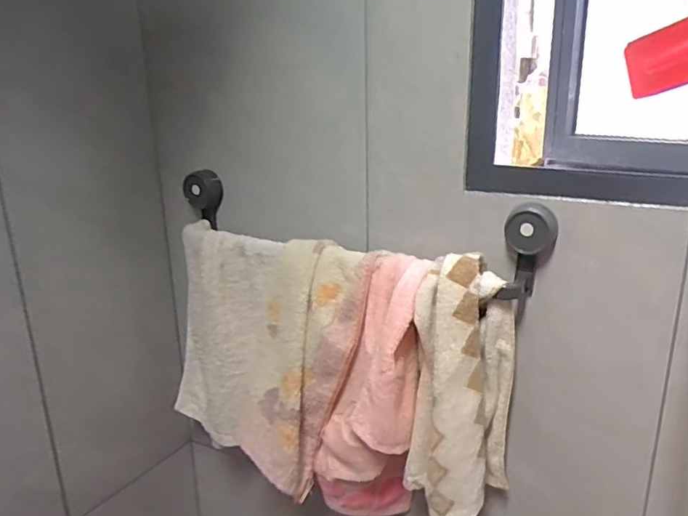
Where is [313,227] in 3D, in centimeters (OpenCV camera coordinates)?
(-5.4, -5.9, 101.6)

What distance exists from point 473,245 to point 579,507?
39.3 cm

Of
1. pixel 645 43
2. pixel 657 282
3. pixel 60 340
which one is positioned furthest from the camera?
pixel 60 340

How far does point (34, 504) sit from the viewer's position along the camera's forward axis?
870mm

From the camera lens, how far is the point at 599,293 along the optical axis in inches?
23.80

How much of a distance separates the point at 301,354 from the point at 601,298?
0.395 meters

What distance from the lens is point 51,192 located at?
3.133ft

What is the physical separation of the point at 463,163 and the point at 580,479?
458mm

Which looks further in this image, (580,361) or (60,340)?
(60,340)

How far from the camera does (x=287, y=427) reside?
0.729m

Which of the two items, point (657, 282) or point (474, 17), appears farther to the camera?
point (474, 17)

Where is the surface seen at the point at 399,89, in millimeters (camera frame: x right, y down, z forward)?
(76, -225, 695)

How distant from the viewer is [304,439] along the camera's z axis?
2.528 feet

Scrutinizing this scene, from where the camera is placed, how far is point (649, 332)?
581 millimetres

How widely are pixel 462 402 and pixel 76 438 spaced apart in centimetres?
66.3

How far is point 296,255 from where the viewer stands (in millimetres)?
755

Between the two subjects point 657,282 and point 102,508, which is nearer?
point 657,282

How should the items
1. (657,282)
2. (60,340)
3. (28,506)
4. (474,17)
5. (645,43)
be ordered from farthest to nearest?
(60,340) → (28,506) → (645,43) → (474,17) → (657,282)

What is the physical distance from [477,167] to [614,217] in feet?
0.581

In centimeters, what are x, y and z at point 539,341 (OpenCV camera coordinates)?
(25.8, 11.0, 66.4)

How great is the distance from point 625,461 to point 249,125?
79.7cm

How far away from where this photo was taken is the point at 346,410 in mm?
723

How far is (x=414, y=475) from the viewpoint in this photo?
0.692 meters
